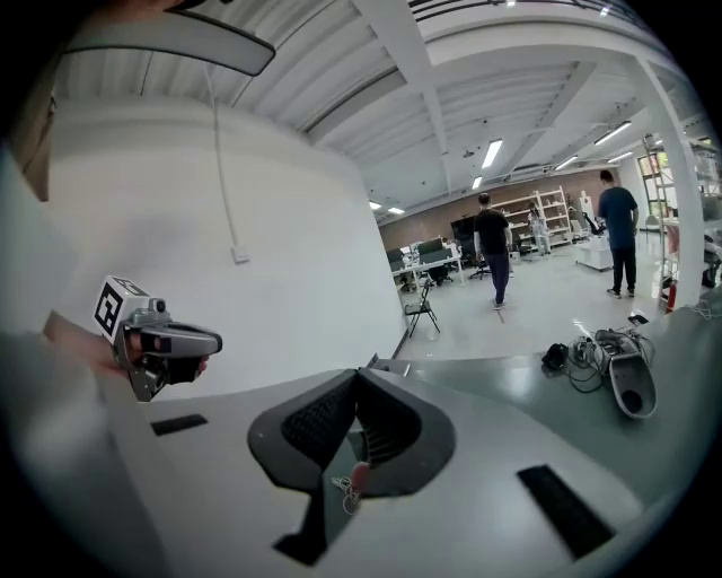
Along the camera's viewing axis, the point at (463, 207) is 4.45 meters out.
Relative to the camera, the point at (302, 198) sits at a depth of 1.32 meters.
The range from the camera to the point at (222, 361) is 0.67 meters.
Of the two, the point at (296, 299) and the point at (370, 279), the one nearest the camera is the point at (296, 299).
